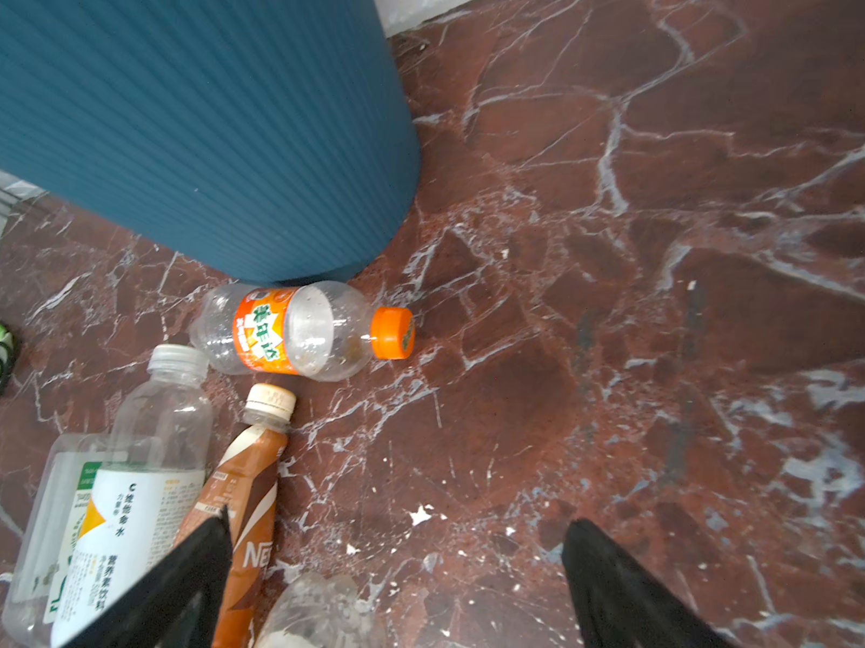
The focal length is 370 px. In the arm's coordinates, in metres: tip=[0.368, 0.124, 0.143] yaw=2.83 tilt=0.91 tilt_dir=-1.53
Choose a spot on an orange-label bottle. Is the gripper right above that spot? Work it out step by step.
Orange-label bottle: pixel (299, 331)
Spot straight below the gripper: (483, 501)
Error right in the picture ~ -0.090 m
Error up in the picture ~ 0.091 m
Picture right, in the arm's axes = (cos(yaw), sin(yaw)) = (cos(2.83), sin(2.83)) = (-0.952, 0.307)
Picture up, in the arm's axes = (-sin(yaw), cos(yaw)) = (-0.307, -0.952)
Move = error right * picture right + error up * picture up = -0.090 * (-0.952, 0.307) + 0.091 * (-0.307, -0.952) = (0.058, -0.114) m
Goal = tip + move = (0.368, 0.124) + (0.058, -0.114) = (0.426, 0.010) m
Distance to move = sqrt(0.058**2 + (-0.114)**2) = 0.128 m
Lined up (within 0.02 m)? 0.128 >= 0.02, so no
